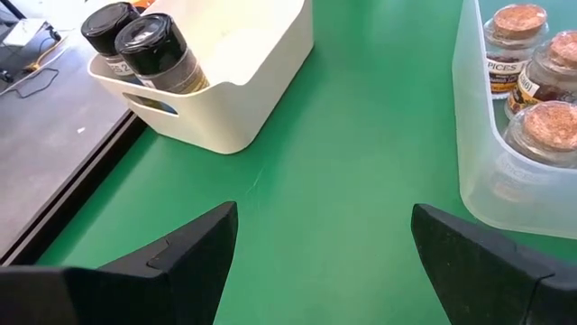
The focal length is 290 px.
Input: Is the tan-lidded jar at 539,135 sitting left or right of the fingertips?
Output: right
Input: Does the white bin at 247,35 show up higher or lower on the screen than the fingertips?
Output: higher
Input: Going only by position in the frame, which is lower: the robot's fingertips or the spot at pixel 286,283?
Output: the spot at pixel 286,283
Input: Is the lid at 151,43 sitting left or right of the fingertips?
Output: left
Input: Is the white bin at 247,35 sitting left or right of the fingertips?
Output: left
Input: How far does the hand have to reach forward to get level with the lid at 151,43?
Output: about 11.2 cm
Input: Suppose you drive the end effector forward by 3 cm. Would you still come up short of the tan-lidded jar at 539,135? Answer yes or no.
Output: yes
